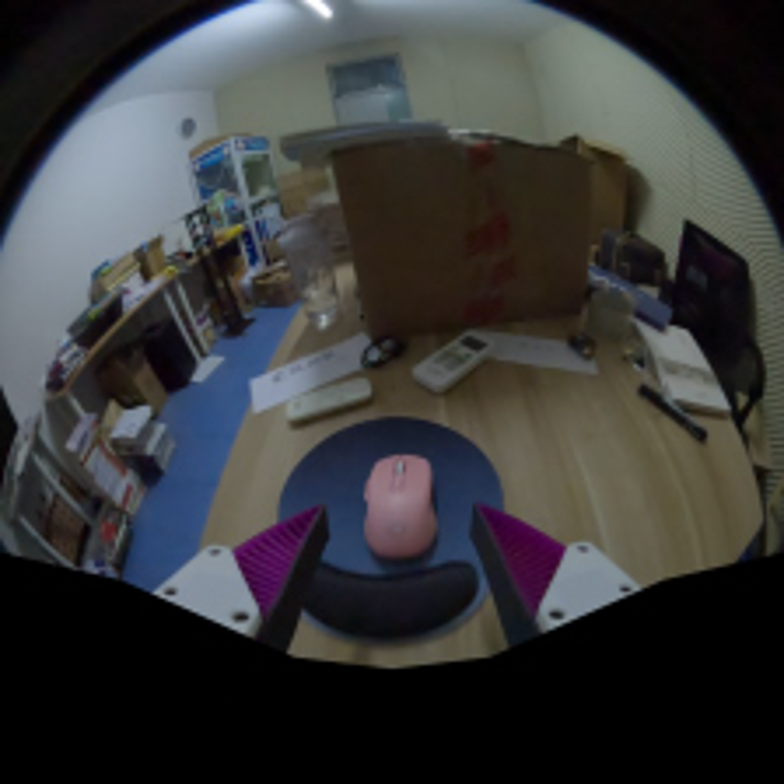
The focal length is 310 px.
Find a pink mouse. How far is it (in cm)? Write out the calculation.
Location: (397, 491)
Endpoints: (369, 507), (432, 507)
Apparent size = 432 - 369 = 63 px
Physical size ≈ 5.4 cm
Depth = focal length · physical size / apparent size = 310 · 5.4 / 63 = 26.6 cm
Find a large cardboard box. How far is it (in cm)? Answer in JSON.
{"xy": [446, 236], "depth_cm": 39.1}
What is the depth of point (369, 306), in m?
0.46
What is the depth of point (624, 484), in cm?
24.8
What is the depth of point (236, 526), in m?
0.29
